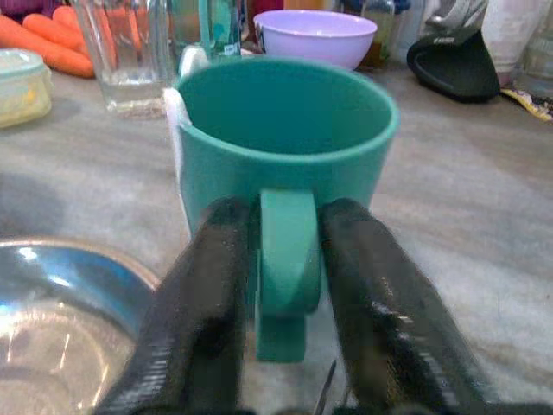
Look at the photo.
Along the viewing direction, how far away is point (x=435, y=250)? 19.5 cm
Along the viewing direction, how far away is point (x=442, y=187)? 24.6 cm
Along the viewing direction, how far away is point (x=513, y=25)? 37.3 cm
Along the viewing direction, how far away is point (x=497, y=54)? 37.6 cm
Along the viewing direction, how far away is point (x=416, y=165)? 26.9 cm
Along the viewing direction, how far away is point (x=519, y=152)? 29.0 cm
